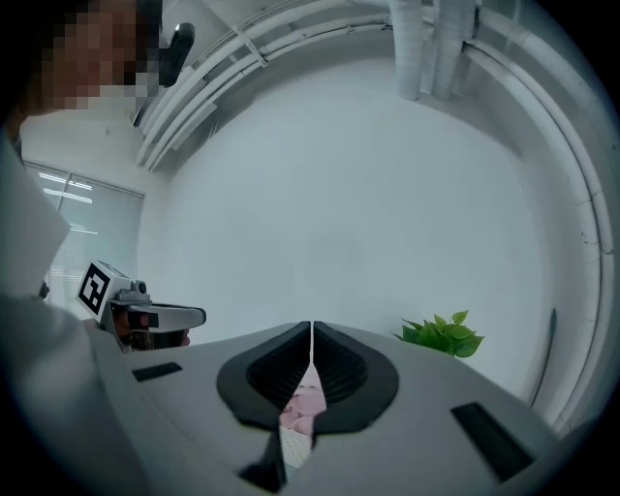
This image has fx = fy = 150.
Along the optical axis, pixel 258,127 is offset behind pixel 322,260 by 25cm.
In this photo, of pixel 325,294 and pixel 400,237, the more distant one is pixel 325,294.
Pixel 201,160 appears at a camera distance of 107cm.
As for pixel 306,137 and pixel 367,145, the farther away is pixel 306,137.
Pixel 322,260 and pixel 201,160 sit about 149cm from each other.
The distance separating pixel 306,137 and pixel 367,145 is roughly 32cm.
